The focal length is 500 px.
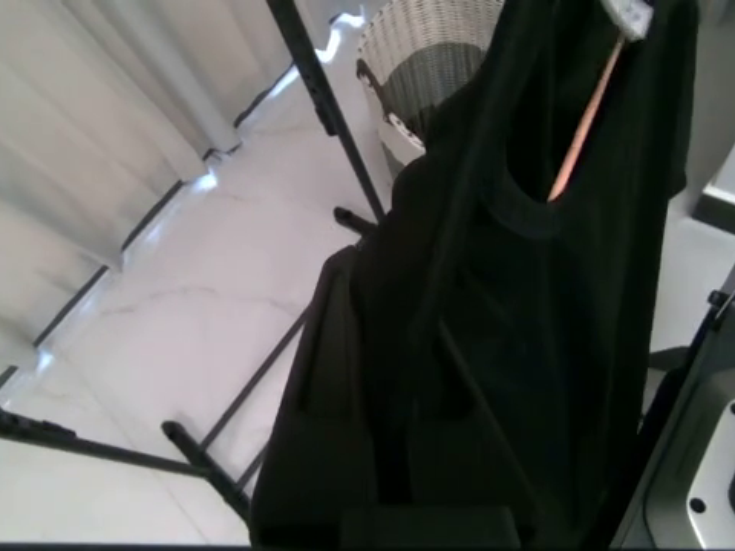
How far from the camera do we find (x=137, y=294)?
1.450 m

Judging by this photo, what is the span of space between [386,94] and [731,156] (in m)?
0.677

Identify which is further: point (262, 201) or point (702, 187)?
point (262, 201)

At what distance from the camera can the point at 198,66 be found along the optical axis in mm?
1440

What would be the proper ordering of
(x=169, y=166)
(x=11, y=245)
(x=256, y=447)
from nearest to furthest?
1. (x=256, y=447)
2. (x=11, y=245)
3. (x=169, y=166)

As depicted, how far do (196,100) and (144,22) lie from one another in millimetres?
253

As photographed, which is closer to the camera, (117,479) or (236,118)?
(117,479)

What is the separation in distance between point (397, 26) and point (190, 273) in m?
0.869

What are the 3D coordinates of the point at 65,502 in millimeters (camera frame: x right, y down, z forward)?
(-774, 584, 1190)

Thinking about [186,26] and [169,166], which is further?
[169,166]

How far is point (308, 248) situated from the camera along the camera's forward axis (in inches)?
53.53

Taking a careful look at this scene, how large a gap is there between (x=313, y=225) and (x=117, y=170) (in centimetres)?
63.5

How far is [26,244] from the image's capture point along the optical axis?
51.66 inches

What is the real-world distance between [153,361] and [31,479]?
1.478 ft

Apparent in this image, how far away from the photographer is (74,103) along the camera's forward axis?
4.145 feet

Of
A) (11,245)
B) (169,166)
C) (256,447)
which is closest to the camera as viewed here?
(256,447)

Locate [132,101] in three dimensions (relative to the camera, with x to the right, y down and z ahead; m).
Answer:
(-0.669, -0.496, 1.350)

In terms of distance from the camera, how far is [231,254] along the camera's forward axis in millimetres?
1426

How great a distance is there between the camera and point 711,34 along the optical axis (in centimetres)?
135.2

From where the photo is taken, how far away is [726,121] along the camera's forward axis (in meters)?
1.226

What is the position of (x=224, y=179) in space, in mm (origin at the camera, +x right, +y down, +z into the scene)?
(-467, -311, 1576)

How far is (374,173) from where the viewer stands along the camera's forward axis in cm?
142.5

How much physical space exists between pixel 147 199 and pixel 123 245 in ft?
0.552
